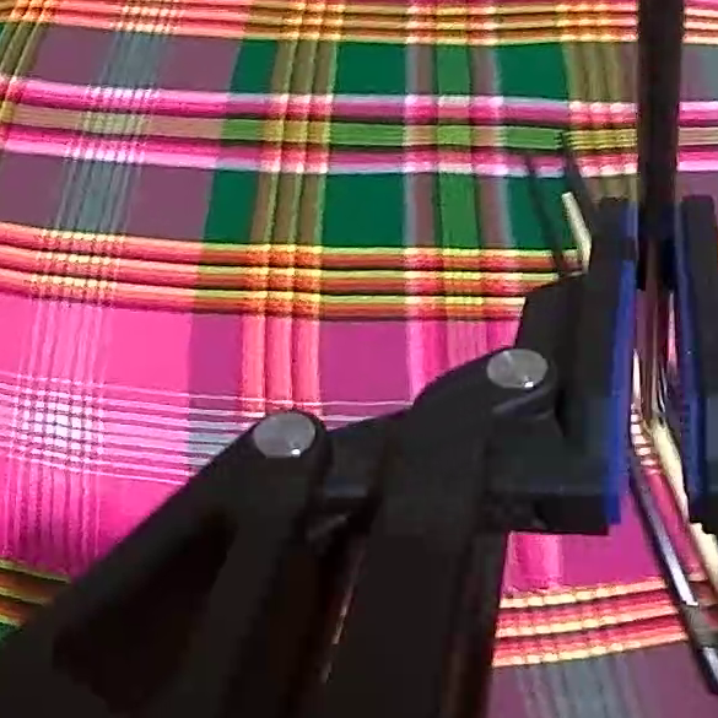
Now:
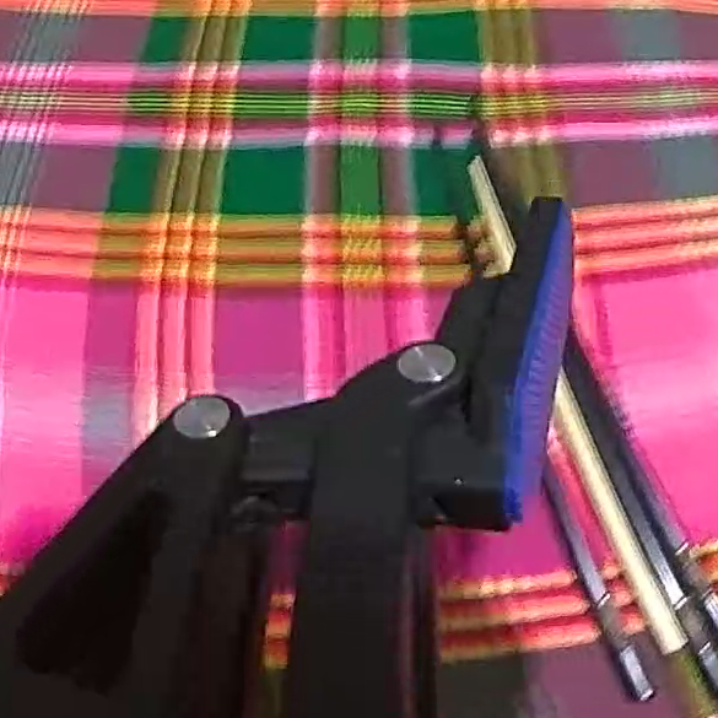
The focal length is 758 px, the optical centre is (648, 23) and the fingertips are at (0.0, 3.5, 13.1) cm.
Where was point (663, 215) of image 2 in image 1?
out of view
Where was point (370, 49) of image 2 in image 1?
[462, 80]
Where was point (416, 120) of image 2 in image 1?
[509, 152]
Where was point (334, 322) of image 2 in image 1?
[438, 350]
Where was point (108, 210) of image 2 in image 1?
[206, 237]
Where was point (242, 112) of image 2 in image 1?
[338, 140]
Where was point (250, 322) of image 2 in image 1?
[357, 349]
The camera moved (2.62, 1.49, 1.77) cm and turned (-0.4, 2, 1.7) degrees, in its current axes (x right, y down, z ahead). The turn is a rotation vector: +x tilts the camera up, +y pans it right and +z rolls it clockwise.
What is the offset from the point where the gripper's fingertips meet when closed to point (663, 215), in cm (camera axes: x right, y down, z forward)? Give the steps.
Same point in image 1: out of view, so can't triangulate
Depth ≈ 29.8 cm
Right of the camera ≈ 0.6 cm
Down from the camera ≈ 7.7 cm
From the fingertips = (right, down, depth) − fingertips = (0.6, 7.7, 29.8) − (0.0, 3.5, 13.1) = (0.6, 4.2, 16.7) cm
If I closed now, would that point be between the fingertips? no
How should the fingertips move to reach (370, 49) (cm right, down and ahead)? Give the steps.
Same point in image 1: (462, 80)
Lens distortion: too large to triangulate
Depth ≈ 31.8 cm
Right of the camera ≈ -12.3 cm
Down from the camera ≈ 1.1 cm
From the fingertips = (right, down, depth) − fingertips = (-12.3, 1.1, 31.8) − (0.0, 3.5, 13.1) = (-12.3, -2.4, 18.7) cm
If I closed now, would that point be between the fingertips? no
